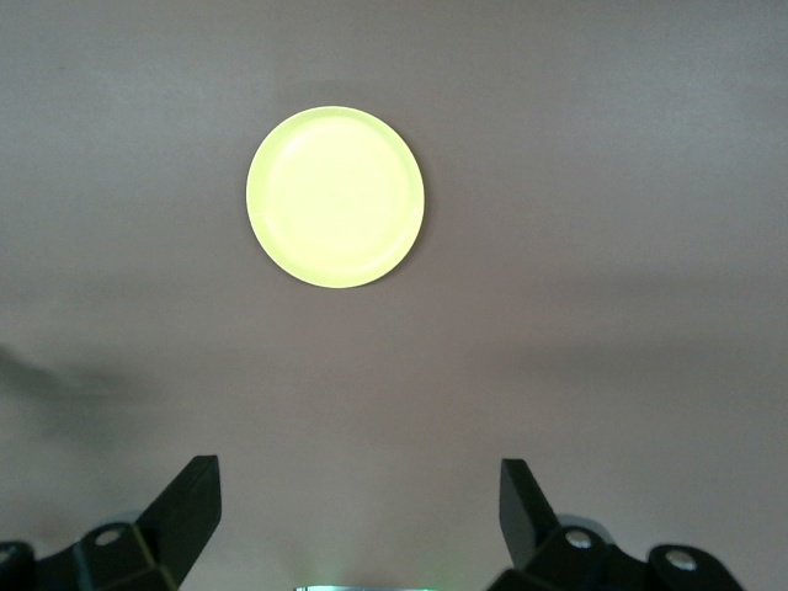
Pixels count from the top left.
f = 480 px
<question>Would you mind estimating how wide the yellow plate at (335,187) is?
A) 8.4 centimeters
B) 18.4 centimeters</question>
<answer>B</answer>
